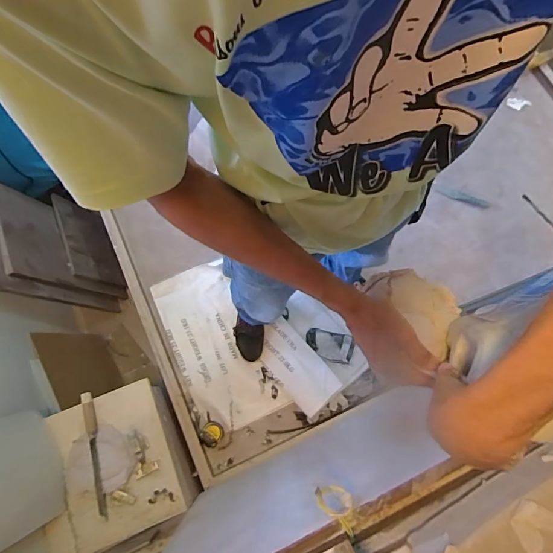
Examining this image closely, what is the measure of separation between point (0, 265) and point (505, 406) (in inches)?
51.13

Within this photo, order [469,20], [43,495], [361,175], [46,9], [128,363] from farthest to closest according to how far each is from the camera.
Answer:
[128,363]
[43,495]
[361,175]
[469,20]
[46,9]

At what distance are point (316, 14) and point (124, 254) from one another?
1.30 m

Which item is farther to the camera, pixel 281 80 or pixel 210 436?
pixel 210 436

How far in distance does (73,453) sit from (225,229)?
3.087 feet

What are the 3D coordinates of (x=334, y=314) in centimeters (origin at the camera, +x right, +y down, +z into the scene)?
(20.0, 13.3, 131.6)

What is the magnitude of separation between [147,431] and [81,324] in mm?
765

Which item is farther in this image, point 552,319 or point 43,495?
point 43,495

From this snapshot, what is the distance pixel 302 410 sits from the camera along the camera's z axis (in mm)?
1213

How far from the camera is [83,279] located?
1.46 meters

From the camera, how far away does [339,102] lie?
0.24 meters

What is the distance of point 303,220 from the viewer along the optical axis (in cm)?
45.3

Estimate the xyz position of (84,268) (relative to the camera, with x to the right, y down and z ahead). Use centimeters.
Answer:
(-73.1, -3.1, 144.1)

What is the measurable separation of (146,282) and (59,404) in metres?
0.48

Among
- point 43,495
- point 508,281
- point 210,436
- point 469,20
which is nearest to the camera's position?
point 469,20

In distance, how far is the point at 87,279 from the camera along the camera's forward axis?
1480 millimetres

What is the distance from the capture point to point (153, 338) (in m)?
1.29

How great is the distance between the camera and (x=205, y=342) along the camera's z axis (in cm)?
130.1

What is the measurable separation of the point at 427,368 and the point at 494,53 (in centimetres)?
33.7

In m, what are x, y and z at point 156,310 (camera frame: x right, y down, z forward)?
(-0.419, 0.117, 1.320)

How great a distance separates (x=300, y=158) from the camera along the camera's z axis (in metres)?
0.29

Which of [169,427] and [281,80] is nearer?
[281,80]

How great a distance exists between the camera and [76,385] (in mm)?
1375
